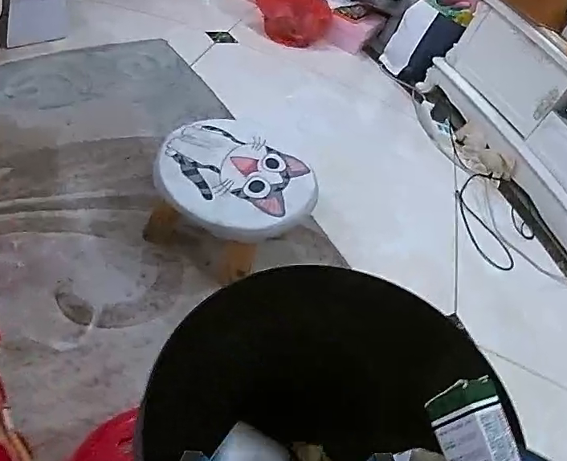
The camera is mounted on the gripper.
What depth does the camera see pixel (x=511, y=178) at?
Answer: 1.43 meters
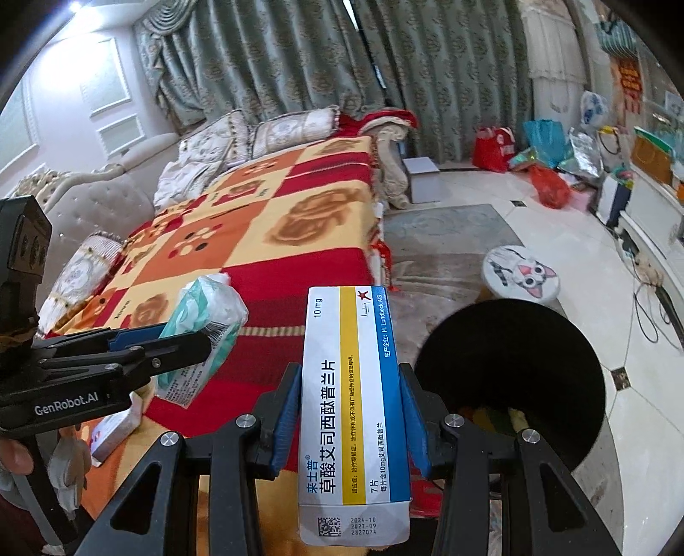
What depth does the camera see pixel (x=246, y=503) at?
Answer: 0.05 meters
